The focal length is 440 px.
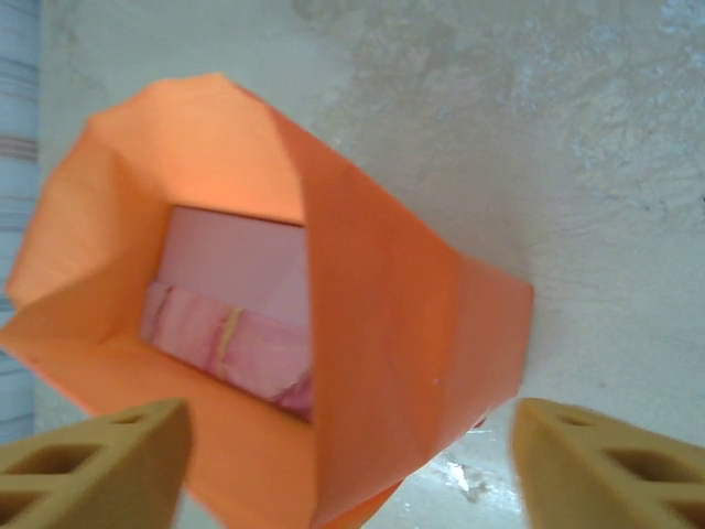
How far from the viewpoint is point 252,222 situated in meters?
0.182

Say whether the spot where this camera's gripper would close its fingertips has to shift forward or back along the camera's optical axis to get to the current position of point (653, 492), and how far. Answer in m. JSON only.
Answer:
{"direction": "back", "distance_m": 0.035}

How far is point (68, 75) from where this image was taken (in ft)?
1.834

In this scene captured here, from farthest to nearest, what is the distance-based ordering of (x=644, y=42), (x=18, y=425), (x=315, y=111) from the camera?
1. (x=18, y=425)
2. (x=315, y=111)
3. (x=644, y=42)

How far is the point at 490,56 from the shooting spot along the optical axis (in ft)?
0.885

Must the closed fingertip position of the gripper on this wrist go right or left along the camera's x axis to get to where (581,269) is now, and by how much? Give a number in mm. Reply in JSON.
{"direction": "right", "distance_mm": 131}

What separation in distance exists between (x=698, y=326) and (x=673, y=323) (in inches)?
0.40

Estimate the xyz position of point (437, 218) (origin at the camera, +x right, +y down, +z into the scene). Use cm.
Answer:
(5.9, -2.9, 29.1)

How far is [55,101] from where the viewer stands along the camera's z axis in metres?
0.579

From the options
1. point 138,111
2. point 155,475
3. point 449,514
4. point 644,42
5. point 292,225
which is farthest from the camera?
point 449,514

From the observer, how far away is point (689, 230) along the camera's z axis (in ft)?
0.717

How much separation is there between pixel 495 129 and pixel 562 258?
8.9 centimetres

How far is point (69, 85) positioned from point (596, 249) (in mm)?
633

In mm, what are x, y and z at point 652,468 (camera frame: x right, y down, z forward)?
(50, 34, 72)

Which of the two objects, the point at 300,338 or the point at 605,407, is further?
the point at 605,407

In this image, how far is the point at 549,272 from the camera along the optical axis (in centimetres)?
25.4

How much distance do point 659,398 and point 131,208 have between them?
27.9 centimetres

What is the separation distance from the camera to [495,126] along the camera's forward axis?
0.269 meters

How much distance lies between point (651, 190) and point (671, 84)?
54mm

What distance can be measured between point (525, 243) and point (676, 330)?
0.087m

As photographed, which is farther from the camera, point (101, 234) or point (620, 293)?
point (620, 293)

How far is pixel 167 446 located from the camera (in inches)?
3.27

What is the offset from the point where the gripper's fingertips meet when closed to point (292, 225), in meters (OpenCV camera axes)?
(-0.024, -0.048, 0.080)

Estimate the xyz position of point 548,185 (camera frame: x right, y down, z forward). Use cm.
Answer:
(11.6, -4.5, 25.4)

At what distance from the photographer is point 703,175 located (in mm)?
215

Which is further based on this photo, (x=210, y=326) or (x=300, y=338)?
(x=210, y=326)

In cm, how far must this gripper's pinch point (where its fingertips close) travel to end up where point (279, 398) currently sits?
7.8
